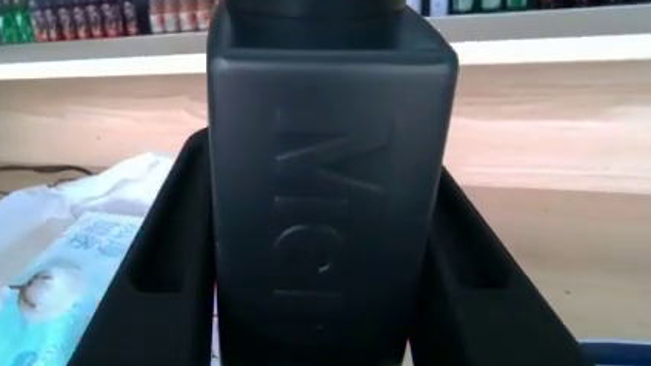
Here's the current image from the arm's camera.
the spot at pixel x=262, y=122 depth estimate - 7.0 cm
distance from the spot at pixel x=479, y=136 to the spot at pixel x=262, y=122 - 48.8 cm
the spot at pixel x=479, y=136 depth (from camera) - 52.8 cm
farther target (the spot at pixel x=126, y=288, the spot at pixel x=150, y=9) - the spot at pixel x=150, y=9
the spot at pixel x=571, y=36 observed depth - 40.8 cm
